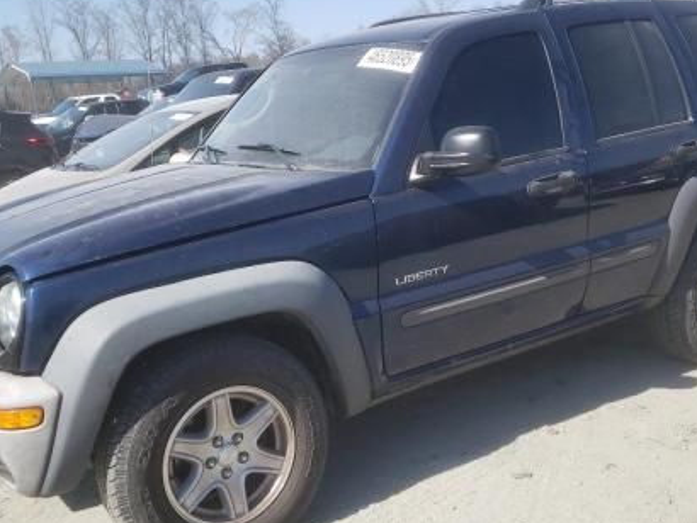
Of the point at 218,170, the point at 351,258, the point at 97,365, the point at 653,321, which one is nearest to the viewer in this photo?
the point at 97,365

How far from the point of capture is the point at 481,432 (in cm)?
370

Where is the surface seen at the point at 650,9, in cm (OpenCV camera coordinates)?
(160, -133, 417)

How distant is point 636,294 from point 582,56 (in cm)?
121

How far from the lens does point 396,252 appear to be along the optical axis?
10.0 ft

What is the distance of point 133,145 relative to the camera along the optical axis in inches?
279

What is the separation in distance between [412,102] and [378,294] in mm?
814

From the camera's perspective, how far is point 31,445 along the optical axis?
8.21ft

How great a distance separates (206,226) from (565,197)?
5.45ft

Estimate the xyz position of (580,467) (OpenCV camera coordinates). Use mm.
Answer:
(990, 881, 3275)

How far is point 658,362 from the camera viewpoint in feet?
14.5

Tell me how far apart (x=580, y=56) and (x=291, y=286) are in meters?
1.93

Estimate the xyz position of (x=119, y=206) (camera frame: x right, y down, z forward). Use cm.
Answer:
(-87, -21, 301)

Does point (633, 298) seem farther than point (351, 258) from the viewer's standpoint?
Yes

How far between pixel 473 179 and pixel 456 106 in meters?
0.33

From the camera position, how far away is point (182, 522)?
2.70 metres

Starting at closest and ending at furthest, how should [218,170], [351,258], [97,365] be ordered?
[97,365] → [351,258] → [218,170]

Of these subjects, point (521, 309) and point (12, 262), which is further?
point (521, 309)

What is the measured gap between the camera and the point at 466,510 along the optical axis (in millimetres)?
3023

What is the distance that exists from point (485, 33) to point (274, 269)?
153 cm

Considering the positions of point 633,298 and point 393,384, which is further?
point 633,298

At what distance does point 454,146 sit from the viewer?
118 inches

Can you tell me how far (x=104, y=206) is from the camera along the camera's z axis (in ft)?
10.0
